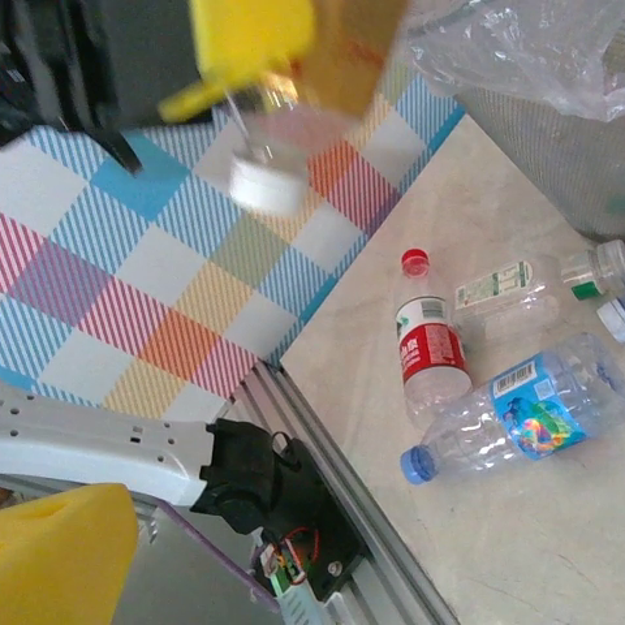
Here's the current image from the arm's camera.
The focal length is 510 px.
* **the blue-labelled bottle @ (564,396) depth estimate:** 0.35 m
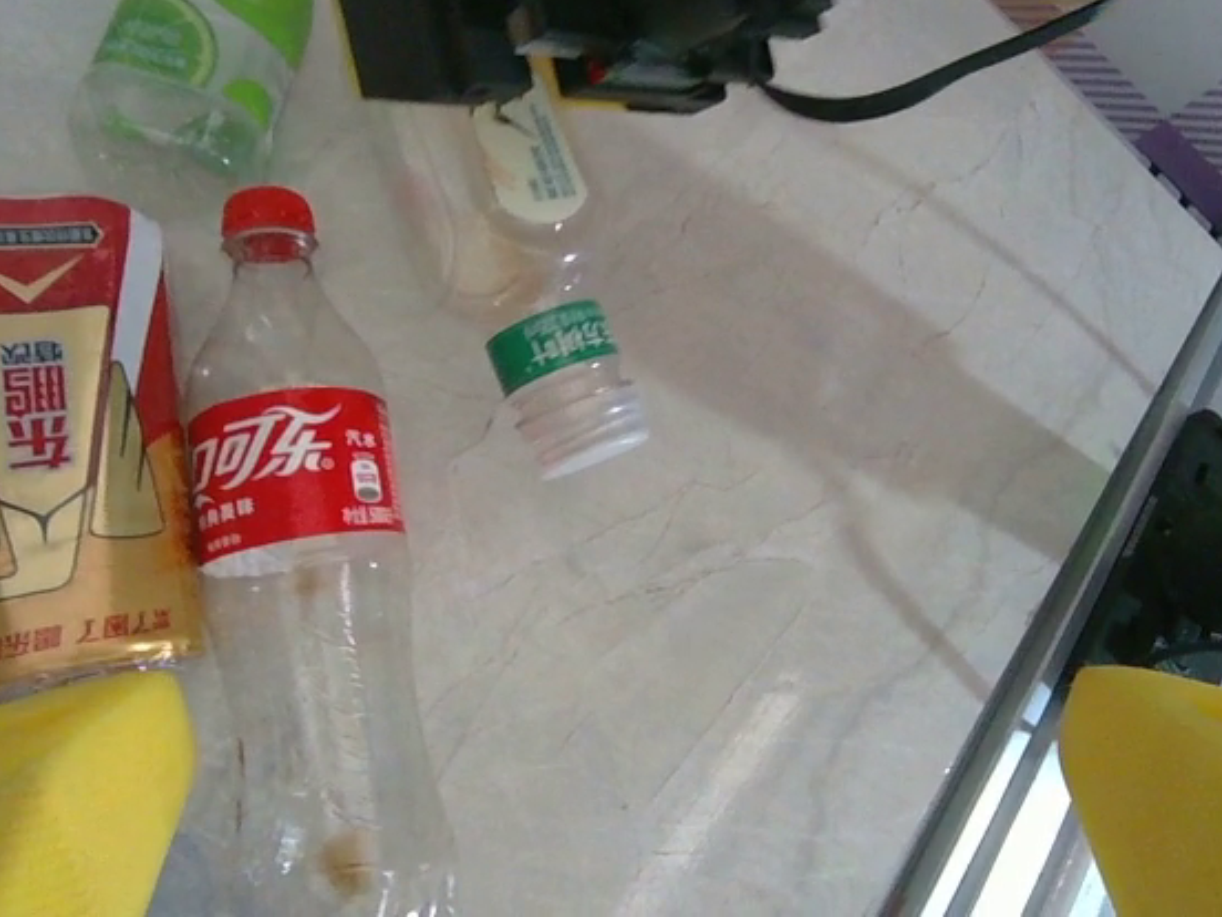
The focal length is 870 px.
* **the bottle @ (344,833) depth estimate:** 0.26 m
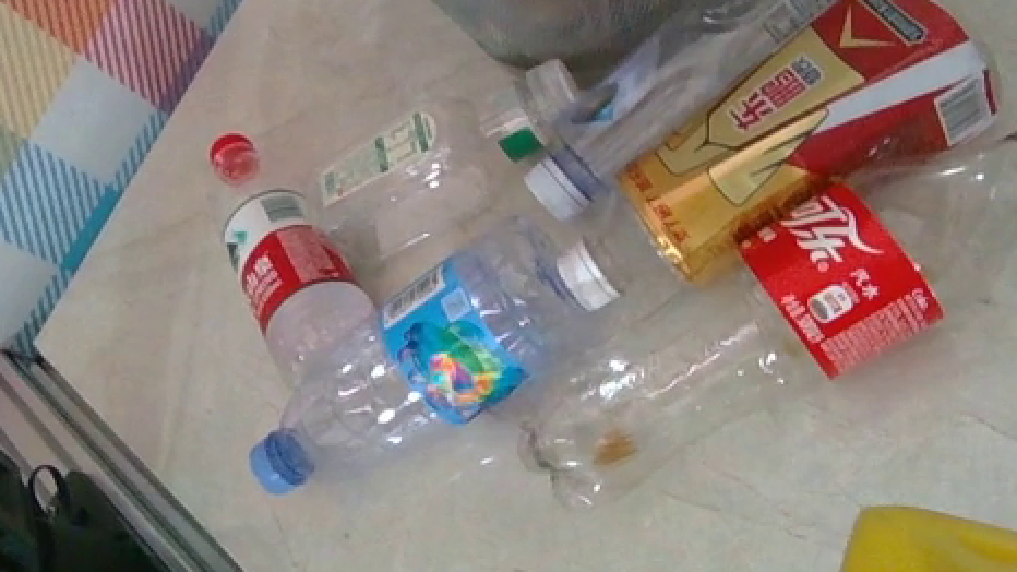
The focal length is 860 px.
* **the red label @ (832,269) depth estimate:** 0.30 m
